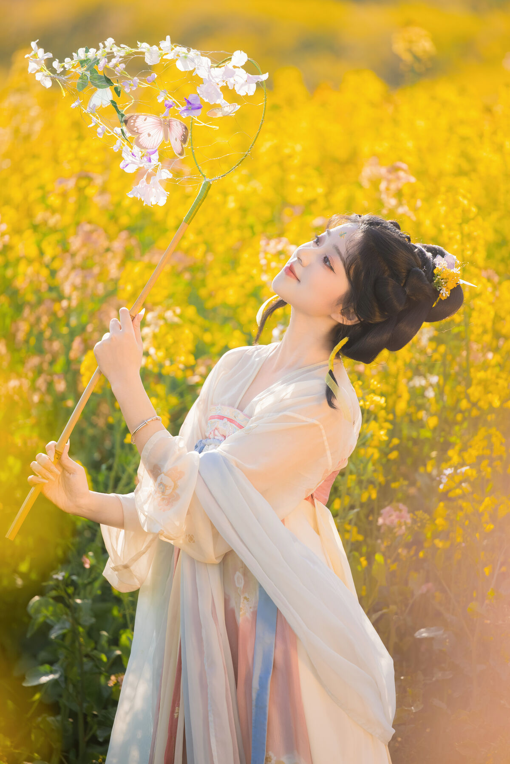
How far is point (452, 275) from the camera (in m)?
6.79
